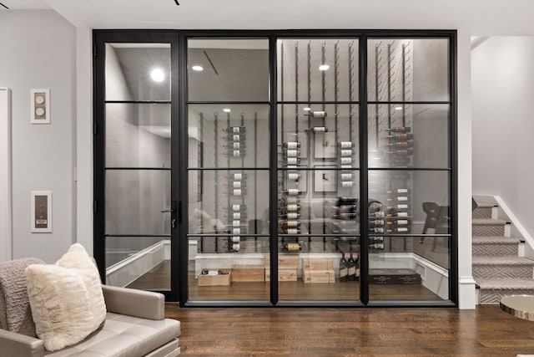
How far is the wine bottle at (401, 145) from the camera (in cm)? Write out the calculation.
Opposite edges: (385, 145), (413, 144)
Actual span ≈ 27.7 cm
Apparent span = sqrt((413 - 385)^2 + (145 - 144)^2) = 28 px
Focal length ≈ 350 px
Depth = focal length * actual span / apparent span = 350 * 27.7 / 28 = 346.2 cm
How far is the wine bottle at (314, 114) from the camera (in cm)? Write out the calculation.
Opposite edges: (304, 114), (326, 114)
Actual span ≈ 22.3 cm
Apparent span = 326 - 304 = 22 px
Depth = focal length * actual span / apparent span = 350 * 22.3 / 22 = 354.8 cm
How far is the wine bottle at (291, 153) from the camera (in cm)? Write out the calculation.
Opposite edges: (284, 153), (300, 153)
Actual span ≈ 15.7 cm
Apparent span = 300 - 284 = 16 px
Depth = focal length * actual span / apparent span = 350 * 15.7 / 16 = 343.4 cm
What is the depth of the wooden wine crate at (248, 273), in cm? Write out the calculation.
Opposite edges: (230, 273), (265, 273)
Actual span ≈ 34.1 cm
Apparent span = 265 - 230 = 35 px
Depth = focal length * actual span / apparent span = 350 * 34.1 / 35 = 341.0 cm
